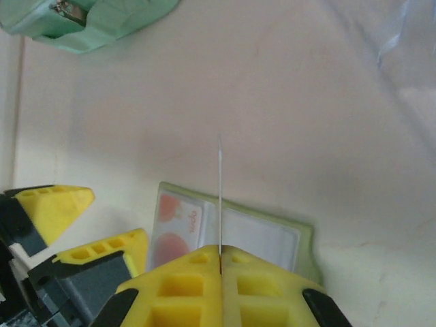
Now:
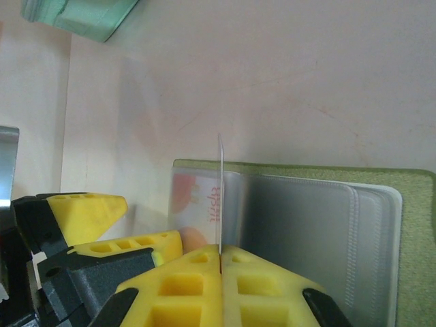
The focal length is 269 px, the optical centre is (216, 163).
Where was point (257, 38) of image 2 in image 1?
[229, 117]
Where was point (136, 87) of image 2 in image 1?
[119, 109]
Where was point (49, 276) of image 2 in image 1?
moved
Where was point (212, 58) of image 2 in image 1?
[194, 116]
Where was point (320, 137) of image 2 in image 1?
[263, 193]
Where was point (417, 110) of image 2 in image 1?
[308, 192]
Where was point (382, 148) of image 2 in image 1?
[292, 207]
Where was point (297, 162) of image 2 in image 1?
[248, 204]
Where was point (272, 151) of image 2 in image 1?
[234, 194]
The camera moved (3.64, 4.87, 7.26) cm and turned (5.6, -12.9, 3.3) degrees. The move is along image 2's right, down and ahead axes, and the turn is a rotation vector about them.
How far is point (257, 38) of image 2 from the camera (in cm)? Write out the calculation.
Match in image 1: (229, 117)
Lens distortion: small
Corrected for the turn = (229, 117) rotated by (-5.6, 12.9, -3.3) degrees = (289, 140)
Disparity in y = 140 - 38 = 102 px
Pixels from centre = 140 - 163 = -23 px
Depth = (focal length * move down - pixels from centre * move ahead) / disparity = (269 * 4.87 - (-23) * 7.26) / 102 = (1310.03 - (-166.98)) / 102 = 1477.01 / 102 = 14.5 cm
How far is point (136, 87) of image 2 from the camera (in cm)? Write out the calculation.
Match in image 1: (119, 109)
Lens distortion: small
Corrected for the turn = (119, 109) rotated by (-5.6, 12.9, -3.3) degrees = (182, 142)
Disparity in y = 142 - 87 = 55 px
Pixels from centre = 142 - 163 = -21 px
Depth = (focal length * move down - pixels from centre * move ahead) / disparity = (269 * 4.87 - (-21) * 7.26) / 55 = (1310.03 - (-152.46)) / 55 = 1462.49 / 55 = 26.6 cm
